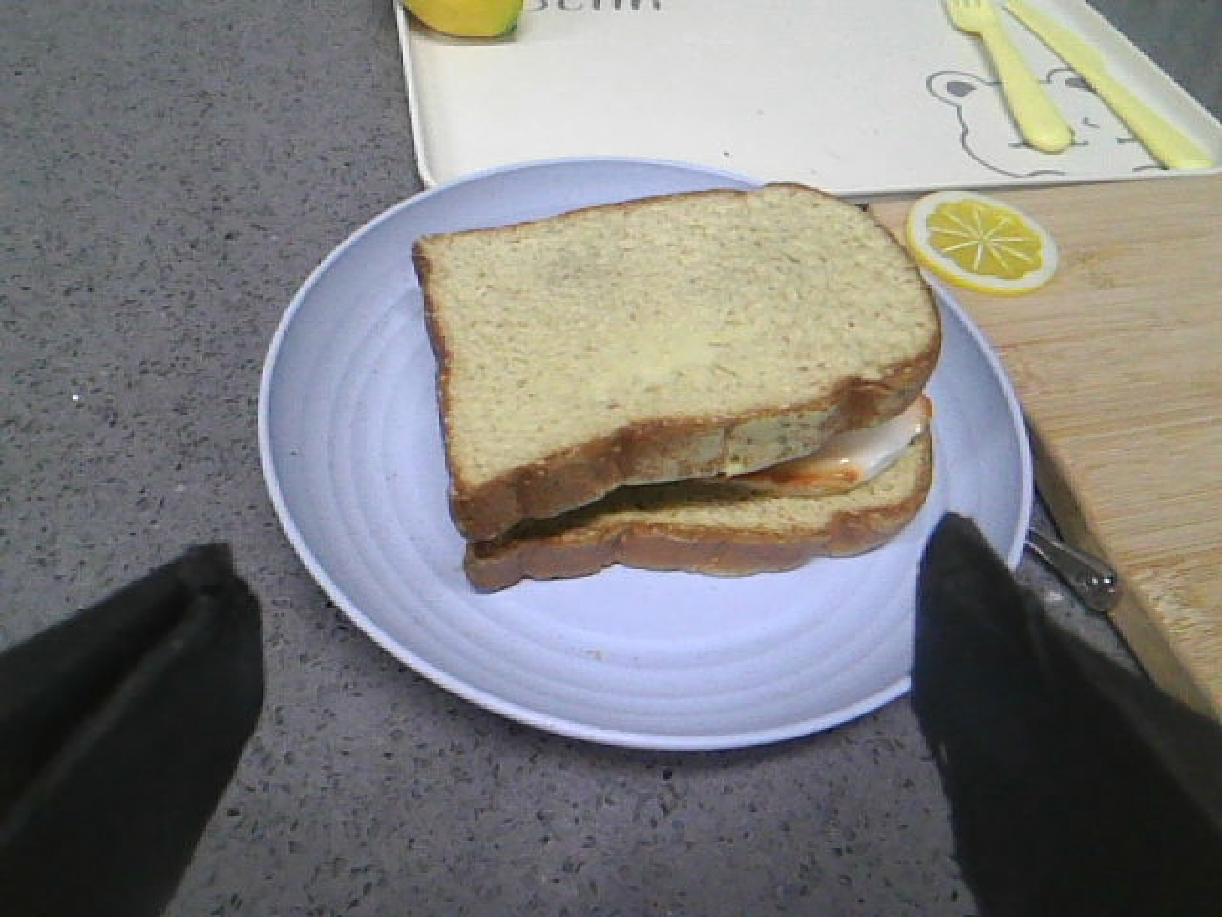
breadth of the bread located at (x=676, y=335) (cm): 13.5
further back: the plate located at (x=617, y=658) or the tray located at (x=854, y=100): tray
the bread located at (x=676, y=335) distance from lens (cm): 25.3
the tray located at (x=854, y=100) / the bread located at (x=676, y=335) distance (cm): 25.9
